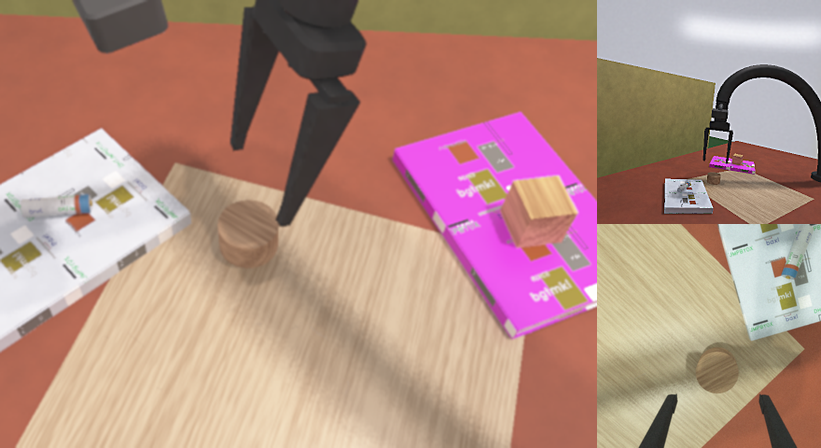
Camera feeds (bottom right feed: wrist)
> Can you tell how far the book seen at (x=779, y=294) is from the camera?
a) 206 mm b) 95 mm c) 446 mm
a)
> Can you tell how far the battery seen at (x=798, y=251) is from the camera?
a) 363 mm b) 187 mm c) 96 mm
b)
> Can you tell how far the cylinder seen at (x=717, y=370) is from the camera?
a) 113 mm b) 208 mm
b)
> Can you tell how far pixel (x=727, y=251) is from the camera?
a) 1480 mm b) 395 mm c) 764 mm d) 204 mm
d)
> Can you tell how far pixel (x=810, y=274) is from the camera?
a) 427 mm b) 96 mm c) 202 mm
c)
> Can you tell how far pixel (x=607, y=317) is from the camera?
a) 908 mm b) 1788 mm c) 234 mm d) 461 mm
c)
